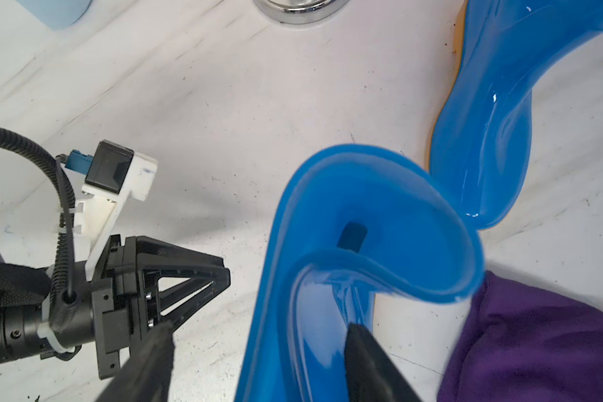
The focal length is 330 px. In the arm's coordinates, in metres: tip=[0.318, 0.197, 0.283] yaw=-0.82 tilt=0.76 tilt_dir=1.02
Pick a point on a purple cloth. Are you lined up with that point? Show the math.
Purple cloth: at (537, 360)
Where the gripper would land if it went straight down: (329, 278)
Offset right in the image ≈ 0.161 m
Offset up in the image ≈ -0.050 m
Image right, in the arm's axes = (cos(yaw), sin(yaw)) = (cos(-0.82), sin(-0.82)) = (0.682, -0.731)
Image up, in the arm's axes = (-sin(yaw), cos(yaw)) = (0.731, 0.682)
Move = offset right · image right + offset up · image up = 0.161 · (0.682, -0.731) + (-0.050) · (0.731, 0.682) = (0.073, -0.152) m
Target = tip + move = (0.318, 0.197) + (0.073, -0.152) = (0.391, 0.045) m
Distance to move = √(0.073² + (-0.152)²) = 0.169 m
Lined up (within 0.02 m)? 0.169 ≥ 0.02, so no
